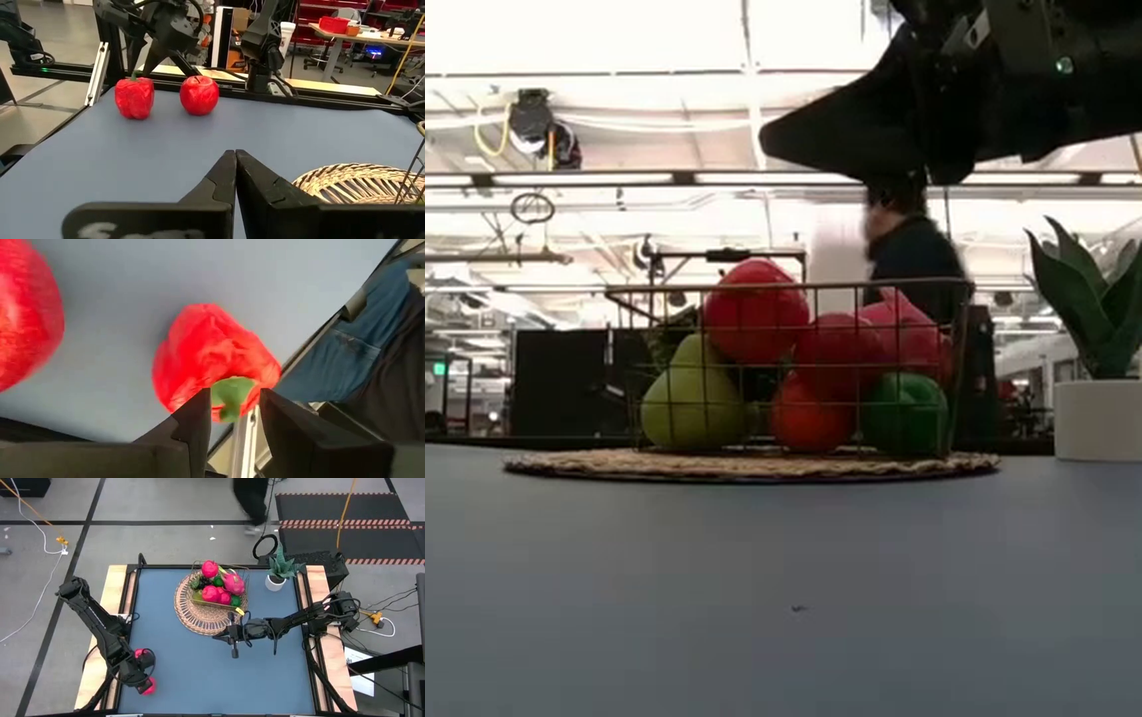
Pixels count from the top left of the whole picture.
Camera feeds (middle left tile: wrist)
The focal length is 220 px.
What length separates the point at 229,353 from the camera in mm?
106

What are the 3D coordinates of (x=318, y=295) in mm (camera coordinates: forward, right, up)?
(207, 101, 63)

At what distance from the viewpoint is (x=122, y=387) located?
0.559 ft

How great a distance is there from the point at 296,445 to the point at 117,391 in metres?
0.145

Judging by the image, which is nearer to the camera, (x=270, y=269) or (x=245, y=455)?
(x=270, y=269)

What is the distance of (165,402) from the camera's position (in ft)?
0.370

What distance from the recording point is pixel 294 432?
67 millimetres

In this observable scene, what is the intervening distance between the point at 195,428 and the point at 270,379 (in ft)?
0.207

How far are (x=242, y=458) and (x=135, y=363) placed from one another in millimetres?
141

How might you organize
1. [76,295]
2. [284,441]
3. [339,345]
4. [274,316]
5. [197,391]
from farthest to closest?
[339,345]
[274,316]
[76,295]
[197,391]
[284,441]

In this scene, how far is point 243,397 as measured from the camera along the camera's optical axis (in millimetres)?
112

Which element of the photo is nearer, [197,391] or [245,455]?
[197,391]

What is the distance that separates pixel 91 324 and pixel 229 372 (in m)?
0.099

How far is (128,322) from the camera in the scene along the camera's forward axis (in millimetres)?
150

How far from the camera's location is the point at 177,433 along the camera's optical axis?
0.203 feet

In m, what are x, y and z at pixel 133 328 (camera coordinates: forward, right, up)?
(0.153, -0.057, 0.023)

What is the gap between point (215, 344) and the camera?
104mm
